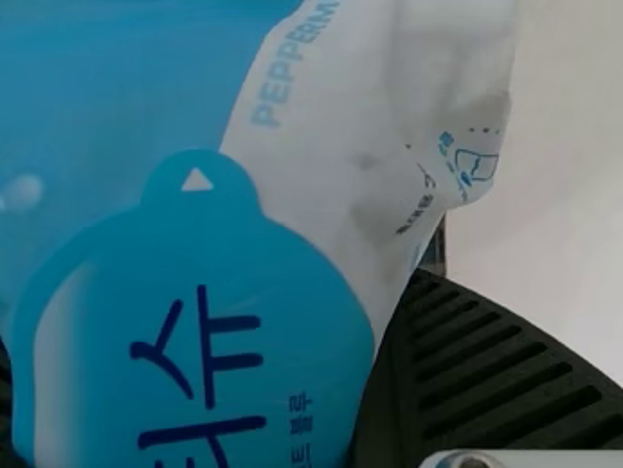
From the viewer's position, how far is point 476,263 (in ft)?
0.48

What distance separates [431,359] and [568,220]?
0.207 ft

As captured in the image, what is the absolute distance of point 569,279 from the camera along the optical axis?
148 millimetres

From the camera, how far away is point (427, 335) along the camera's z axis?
3.91 inches

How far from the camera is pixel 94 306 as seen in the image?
74 millimetres

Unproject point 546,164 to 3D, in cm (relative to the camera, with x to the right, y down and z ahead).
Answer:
(4.6, -1.4, 13.8)

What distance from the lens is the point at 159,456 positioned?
7.8 centimetres

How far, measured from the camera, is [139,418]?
0.08 metres

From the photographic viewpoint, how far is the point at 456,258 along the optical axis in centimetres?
14.4

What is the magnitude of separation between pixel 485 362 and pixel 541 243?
58mm

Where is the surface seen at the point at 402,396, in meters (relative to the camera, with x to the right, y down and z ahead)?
(0.011, 0.020, 0.088)

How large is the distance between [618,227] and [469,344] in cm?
6.4

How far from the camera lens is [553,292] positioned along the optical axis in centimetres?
14.9

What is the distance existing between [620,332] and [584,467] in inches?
3.65

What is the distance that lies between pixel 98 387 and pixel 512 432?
0.05 meters

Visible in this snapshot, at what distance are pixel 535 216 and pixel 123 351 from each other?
95 millimetres

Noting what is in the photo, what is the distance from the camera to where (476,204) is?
0.462ft

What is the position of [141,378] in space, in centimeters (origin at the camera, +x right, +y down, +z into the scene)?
(-1.8, 1.6, 7.6)
